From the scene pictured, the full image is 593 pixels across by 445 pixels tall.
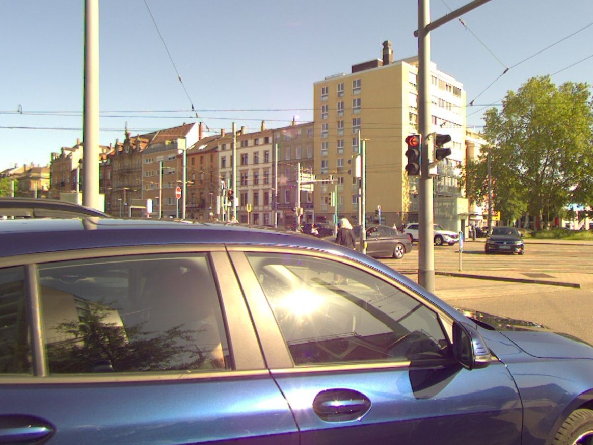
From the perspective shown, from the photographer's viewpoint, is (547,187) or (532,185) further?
(532,185)

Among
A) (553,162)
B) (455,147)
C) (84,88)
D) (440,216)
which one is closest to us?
(84,88)

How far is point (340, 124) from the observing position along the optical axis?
2925 inches

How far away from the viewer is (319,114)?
3039 inches

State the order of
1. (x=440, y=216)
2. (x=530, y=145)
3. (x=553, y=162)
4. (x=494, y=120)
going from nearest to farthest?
1. (x=440, y=216)
2. (x=530, y=145)
3. (x=553, y=162)
4. (x=494, y=120)

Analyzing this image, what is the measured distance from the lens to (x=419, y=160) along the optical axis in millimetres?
10274

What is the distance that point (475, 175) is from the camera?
2604 inches

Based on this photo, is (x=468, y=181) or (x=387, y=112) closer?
(x=468, y=181)

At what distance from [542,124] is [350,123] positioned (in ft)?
84.2

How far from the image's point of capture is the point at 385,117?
6902 centimetres

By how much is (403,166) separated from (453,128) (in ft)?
234

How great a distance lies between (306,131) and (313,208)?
38.8 feet

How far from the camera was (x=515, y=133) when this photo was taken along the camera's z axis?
214ft

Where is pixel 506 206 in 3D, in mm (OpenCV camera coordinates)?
(24822, -1856, 59309)

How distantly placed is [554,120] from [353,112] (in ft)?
87.6

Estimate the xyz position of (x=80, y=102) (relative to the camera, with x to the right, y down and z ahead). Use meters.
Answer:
(-3.61, -1.92, 8.35)

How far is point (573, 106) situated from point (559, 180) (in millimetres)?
17637

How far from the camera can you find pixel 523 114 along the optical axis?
229ft

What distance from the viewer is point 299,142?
79.7 metres

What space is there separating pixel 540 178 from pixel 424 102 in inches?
2339

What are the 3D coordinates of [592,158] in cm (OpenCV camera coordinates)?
(3591, -743, 6075)

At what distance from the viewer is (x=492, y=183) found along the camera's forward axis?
63.6m

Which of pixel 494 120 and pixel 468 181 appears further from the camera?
pixel 494 120
